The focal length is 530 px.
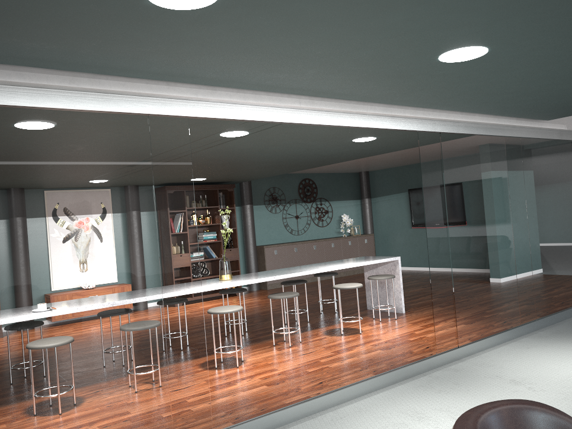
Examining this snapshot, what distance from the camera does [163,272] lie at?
2.84 m

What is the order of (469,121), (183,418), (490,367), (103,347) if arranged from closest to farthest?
(103,347), (183,418), (490,367), (469,121)

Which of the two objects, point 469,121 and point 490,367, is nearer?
point 490,367

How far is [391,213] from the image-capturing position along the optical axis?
11.5 metres

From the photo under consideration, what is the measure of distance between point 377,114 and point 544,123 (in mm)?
2380

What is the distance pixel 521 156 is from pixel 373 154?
2.14 meters

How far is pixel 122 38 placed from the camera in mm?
2122

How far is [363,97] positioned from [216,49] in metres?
1.45

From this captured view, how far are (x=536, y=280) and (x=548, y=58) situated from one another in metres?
2.85

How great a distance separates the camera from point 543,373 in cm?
379

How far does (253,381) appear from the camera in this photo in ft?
13.7

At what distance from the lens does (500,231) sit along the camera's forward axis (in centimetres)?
482

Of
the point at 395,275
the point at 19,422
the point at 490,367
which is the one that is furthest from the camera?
the point at 395,275

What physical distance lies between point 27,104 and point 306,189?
28.7 ft

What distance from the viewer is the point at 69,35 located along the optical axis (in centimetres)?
204

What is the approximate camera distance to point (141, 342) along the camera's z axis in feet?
8.97

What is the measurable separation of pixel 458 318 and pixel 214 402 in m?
2.09

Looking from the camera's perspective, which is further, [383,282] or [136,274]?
[383,282]

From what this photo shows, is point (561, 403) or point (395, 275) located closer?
point (561, 403)

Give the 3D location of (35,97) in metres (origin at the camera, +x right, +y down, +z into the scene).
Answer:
(-1.18, -0.55, 2.48)

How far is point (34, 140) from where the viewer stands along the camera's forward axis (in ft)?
8.13

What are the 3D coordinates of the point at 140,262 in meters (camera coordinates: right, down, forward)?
(-0.76, 0.25, 2.76)

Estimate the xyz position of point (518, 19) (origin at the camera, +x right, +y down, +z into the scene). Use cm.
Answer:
(101, -84, 227)
